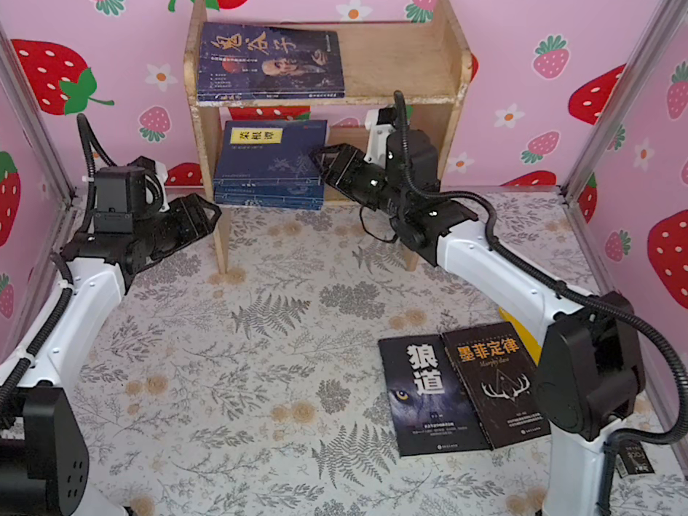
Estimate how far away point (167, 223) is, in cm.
75.4
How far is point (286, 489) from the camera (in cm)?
83.1
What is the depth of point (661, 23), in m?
0.94
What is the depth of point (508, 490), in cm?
82.6
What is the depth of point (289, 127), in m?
0.93
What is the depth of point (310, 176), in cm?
86.0
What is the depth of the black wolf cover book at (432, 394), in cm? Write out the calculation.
Opposite edges: (420, 335), (444, 453)
Actual span ≈ 20.5 cm
Span in the image = √((444 - 420)² + (453 - 335)²) = 120 px
Focal length ≈ 530 px
Depth = focal length · actual span / span in the image = 530 · 20.5 / 120 = 90.5 cm
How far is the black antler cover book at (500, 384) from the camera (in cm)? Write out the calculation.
Opposite edges: (476, 328), (525, 440)
Actual span ≈ 20.0 cm
Span in the image = √((525 - 476)² + (440 - 328)²) = 122 px
Depth = focal length · actual span / span in the image = 530 · 20.0 / 122 = 86.9 cm
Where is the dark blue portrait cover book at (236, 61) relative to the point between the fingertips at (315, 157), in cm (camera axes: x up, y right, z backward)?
13.0, -12.0, 7.7
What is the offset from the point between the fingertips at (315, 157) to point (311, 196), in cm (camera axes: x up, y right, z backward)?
-6.0, -0.5, -3.0
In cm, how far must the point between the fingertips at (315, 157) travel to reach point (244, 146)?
14.2
